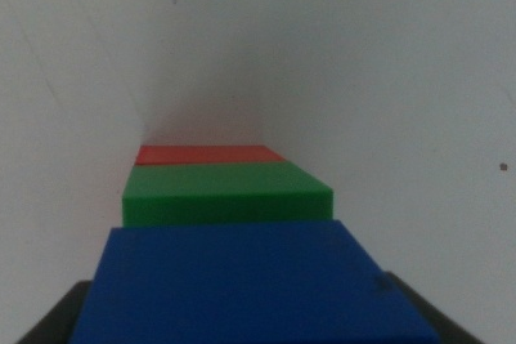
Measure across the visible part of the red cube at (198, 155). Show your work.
True span ≈ 5.3 cm
Edge pixels: (138, 155), (279, 155)
Span in pixels = 279 − 138 = 141 px
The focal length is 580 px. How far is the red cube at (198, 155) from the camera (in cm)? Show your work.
Depth = focal length × true span / span in pixels = 580 × 5.3 / 141 = 21.8 cm
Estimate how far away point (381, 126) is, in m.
0.24
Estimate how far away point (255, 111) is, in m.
0.23
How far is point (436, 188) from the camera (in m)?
0.25
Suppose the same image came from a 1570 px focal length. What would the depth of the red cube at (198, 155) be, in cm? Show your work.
Depth = focal length × true span / span in pixels = 1570 × 5.3 / 141 = 59.0 cm
